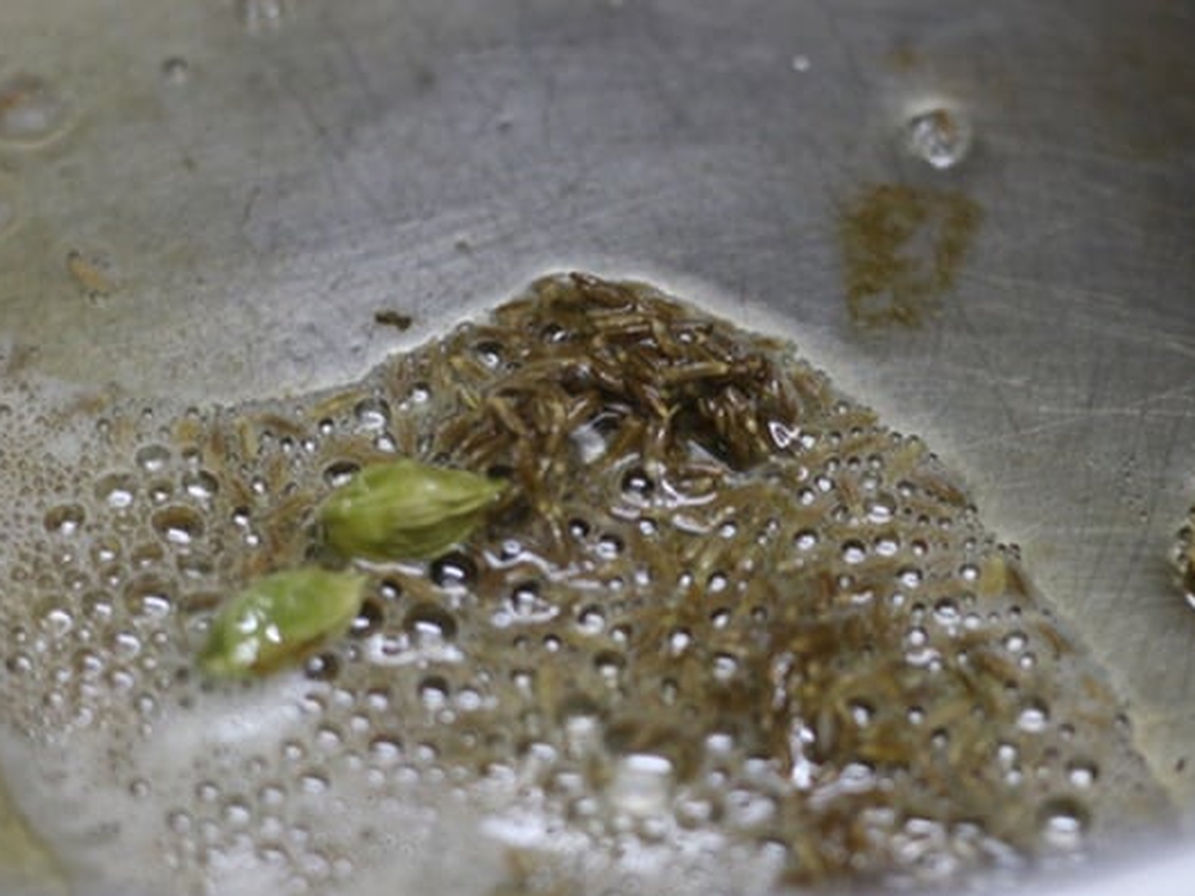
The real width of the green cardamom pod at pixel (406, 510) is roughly 0.008 meters.
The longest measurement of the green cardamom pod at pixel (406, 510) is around 0.014 meters.
